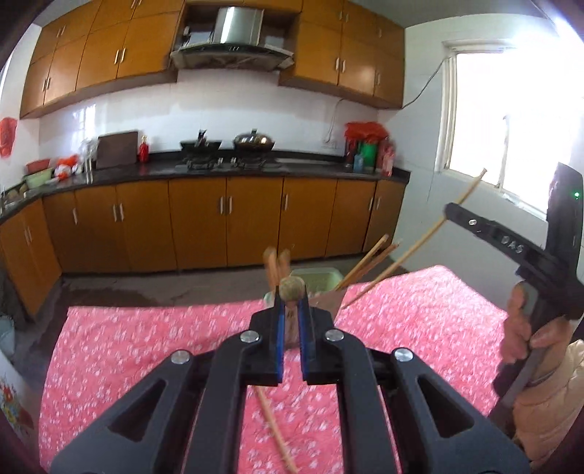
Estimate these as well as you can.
the spot at pixel (154, 356) further from lens than the spot at pixel (125, 268) -> no
How far is the spot at pixel (154, 356) away from the spot at pixel (125, 268), in feet? -> 4.6 ft
What is the Euclidean distance between the spot at pixel (206, 194) and the spot at pixel (431, 248), in feet? -> 6.0 ft
How much further from the lens than the spot at pixel (395, 414) is the spot at pixel (432, 244), in feet? -> 5.3 ft
Find the depth of the spot at pixel (431, 248). In feet, please. -> 5.5 ft
